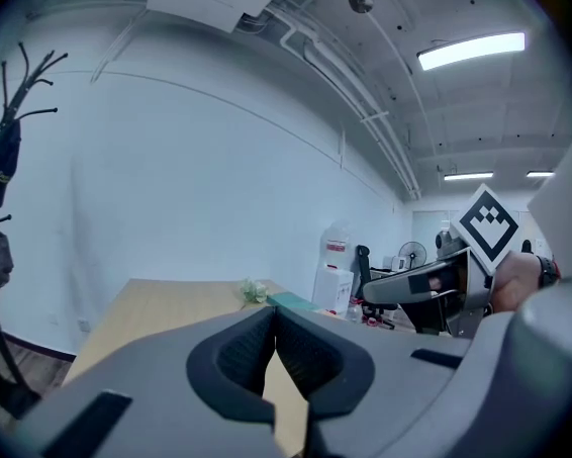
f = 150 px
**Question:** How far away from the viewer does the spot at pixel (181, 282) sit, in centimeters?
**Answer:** 91.5 cm

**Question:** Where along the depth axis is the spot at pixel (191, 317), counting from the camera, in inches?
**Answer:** 21.3 in

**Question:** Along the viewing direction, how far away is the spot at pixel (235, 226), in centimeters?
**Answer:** 119.7 cm

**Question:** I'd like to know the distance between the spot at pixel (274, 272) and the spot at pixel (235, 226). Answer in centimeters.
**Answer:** 57.1 cm

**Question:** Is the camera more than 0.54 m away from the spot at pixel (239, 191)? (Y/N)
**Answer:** Y

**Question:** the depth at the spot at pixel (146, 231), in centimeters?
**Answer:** 79.8 cm

